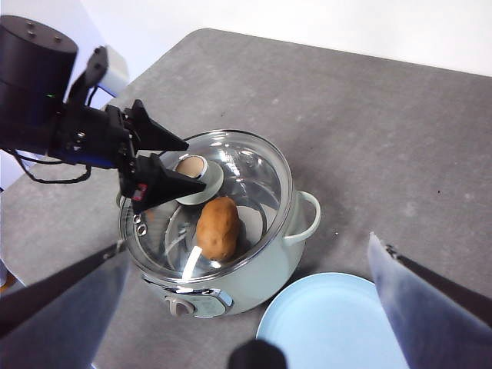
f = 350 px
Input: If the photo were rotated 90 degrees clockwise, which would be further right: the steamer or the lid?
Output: the lid
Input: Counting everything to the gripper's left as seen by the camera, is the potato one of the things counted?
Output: yes
